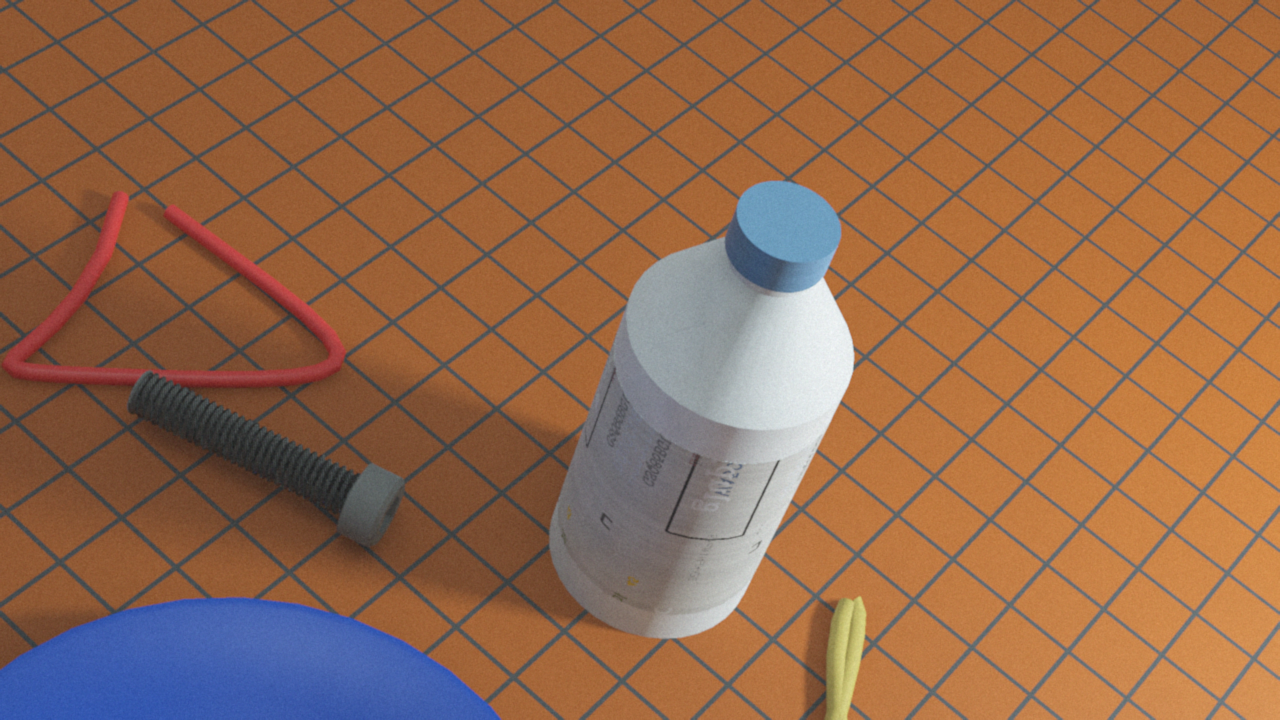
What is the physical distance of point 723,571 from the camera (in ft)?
2.181

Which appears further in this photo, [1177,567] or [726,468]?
[1177,567]

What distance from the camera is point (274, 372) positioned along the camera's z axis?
28.10 inches

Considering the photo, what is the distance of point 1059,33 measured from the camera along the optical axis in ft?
3.062

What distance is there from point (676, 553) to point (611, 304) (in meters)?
0.148

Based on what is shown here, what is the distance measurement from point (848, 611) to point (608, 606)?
0.083 meters

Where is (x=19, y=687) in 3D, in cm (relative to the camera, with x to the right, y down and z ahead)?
(-17.8, 9.4, 60.7)

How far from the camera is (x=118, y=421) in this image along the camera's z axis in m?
0.694

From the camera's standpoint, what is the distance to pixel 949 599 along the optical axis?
72.7 centimetres

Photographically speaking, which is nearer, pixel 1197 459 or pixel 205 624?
pixel 205 624

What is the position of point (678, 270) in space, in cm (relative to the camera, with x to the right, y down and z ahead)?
(1.1, -2.6, 61.2)

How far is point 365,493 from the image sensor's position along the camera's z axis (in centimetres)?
67.0

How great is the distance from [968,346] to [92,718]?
1.172 ft

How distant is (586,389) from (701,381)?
0.501 ft

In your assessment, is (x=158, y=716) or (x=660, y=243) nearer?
(x=158, y=716)

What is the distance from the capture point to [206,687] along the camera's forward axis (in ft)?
2.066

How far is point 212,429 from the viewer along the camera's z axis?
679 millimetres

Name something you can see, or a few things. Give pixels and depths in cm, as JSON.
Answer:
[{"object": "bolt", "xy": [273, 457], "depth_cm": 67.8}]
